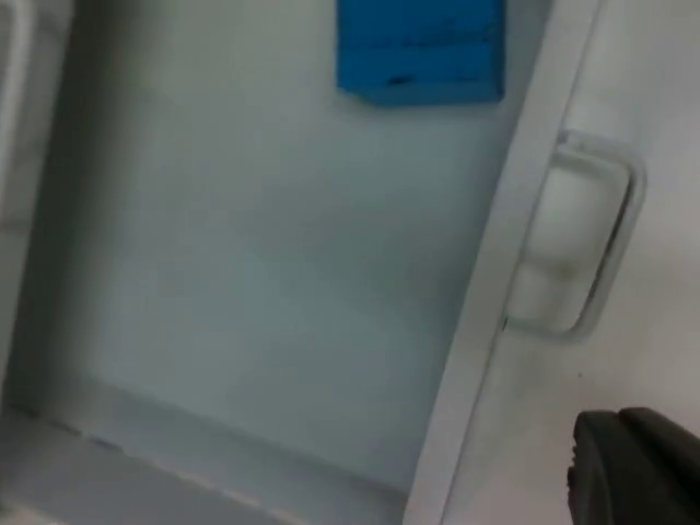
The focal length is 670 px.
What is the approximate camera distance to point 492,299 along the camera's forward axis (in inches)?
8.56

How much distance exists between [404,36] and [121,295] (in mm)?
196

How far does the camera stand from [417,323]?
0.279 m

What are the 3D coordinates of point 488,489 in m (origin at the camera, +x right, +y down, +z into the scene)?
(0.053, 0.085, 0.268)

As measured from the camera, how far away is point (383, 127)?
0.925 feet

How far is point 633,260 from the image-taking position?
24.2 cm

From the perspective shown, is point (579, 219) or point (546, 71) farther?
point (579, 219)

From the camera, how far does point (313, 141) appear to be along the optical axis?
11.70 inches

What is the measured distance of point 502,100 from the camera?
25.6 cm

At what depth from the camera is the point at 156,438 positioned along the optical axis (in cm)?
33.7

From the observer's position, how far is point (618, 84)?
242mm

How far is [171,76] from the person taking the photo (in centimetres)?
31.8

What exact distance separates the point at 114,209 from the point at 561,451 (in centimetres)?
23.6

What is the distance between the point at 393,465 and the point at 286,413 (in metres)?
0.056

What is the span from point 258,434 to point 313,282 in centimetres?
7.8

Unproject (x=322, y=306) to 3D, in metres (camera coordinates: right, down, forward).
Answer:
(-0.014, 0.014, 0.298)

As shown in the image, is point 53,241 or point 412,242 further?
point 53,241

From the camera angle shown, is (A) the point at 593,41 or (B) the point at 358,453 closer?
(A) the point at 593,41

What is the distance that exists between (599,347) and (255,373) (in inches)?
6.03

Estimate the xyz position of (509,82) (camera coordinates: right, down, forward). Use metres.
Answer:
(0.059, -0.073, 0.257)

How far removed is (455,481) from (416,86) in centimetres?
15.6

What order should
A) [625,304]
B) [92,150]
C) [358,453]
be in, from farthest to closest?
[92,150] > [358,453] > [625,304]

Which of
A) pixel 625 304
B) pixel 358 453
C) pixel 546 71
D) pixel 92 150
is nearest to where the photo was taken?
pixel 546 71
